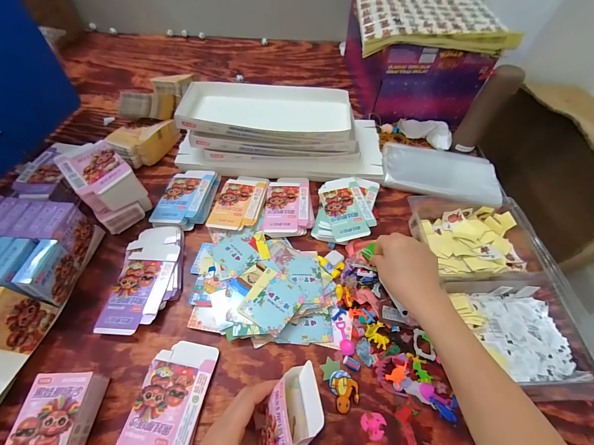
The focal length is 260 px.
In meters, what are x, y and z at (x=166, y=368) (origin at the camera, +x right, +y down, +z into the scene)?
(-0.180, 0.202, 0.366)

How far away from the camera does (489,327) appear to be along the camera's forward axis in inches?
15.90

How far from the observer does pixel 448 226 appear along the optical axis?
0.515 metres

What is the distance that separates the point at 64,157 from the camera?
0.453 metres

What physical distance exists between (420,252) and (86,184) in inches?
20.38

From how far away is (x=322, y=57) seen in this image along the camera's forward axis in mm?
920

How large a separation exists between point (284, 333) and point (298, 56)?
2.953 ft

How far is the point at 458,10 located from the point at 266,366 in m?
0.840

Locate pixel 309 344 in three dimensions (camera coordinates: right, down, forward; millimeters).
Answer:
(19, 184, 398)

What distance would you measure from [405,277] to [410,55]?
0.491m

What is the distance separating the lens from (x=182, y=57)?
905mm

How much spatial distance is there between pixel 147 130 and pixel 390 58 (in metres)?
0.547

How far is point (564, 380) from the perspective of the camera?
362 mm

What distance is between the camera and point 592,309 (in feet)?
2.372

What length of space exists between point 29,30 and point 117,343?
2.081 feet

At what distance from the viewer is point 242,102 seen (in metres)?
0.572

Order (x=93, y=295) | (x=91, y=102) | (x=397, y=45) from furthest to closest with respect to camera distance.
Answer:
(x=91, y=102), (x=397, y=45), (x=93, y=295)

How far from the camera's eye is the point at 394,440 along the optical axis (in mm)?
340

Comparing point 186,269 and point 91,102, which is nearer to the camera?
point 186,269

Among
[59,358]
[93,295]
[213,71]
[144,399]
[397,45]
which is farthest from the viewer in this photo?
[213,71]

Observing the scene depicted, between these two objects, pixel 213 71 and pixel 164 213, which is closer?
pixel 164 213

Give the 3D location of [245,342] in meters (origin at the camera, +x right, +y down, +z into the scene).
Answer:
(-0.076, 0.179, 0.396)

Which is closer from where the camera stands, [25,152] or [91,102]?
[25,152]
